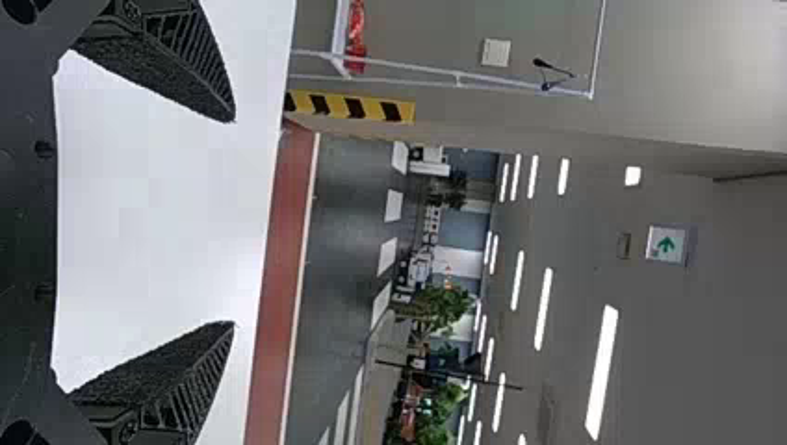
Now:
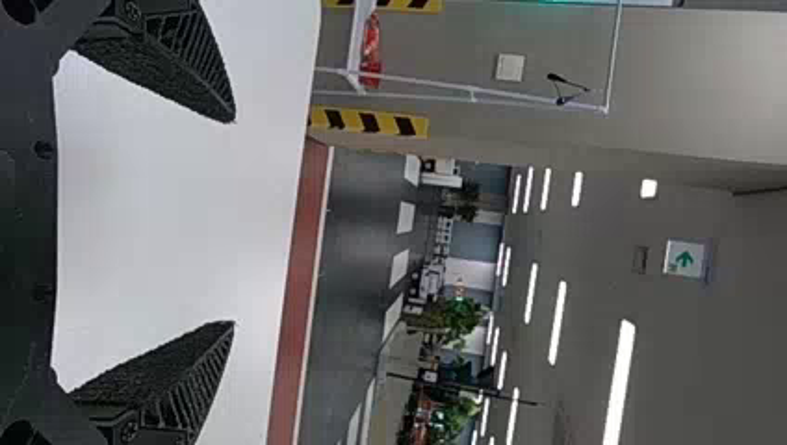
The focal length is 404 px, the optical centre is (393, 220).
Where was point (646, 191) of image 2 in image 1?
[630, 179]
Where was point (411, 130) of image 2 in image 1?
[397, 116]
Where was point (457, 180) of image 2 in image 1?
[445, 169]
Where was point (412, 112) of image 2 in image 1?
[398, 97]
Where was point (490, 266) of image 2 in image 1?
[478, 254]
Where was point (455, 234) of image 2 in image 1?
[443, 223]
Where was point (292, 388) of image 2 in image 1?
[279, 376]
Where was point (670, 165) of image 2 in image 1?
[656, 152]
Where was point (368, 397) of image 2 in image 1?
[356, 385]
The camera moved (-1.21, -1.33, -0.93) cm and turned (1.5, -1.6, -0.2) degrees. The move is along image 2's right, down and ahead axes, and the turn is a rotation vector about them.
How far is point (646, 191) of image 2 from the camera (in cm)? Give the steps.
Match in image 1: (630, 179)
Lens distortion: small
Without the rotation = (630, 179) rotated by (-1.5, 1.6, 0.2) degrees = (645, 190)
Disparity in x = 645 - 646 = -1 px, too small to triangulate
Depth ≈ 362.5 cm
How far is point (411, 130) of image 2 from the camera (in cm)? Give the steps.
Match in image 1: (397, 116)
Lens distortion: small
Without the rotation = (397, 116) rotated by (-1.5, 1.6, 0.2) degrees = (409, 127)
Disparity in y = 127 - 130 = -3 px, too small to triangulate
Depth ≈ 205.8 cm
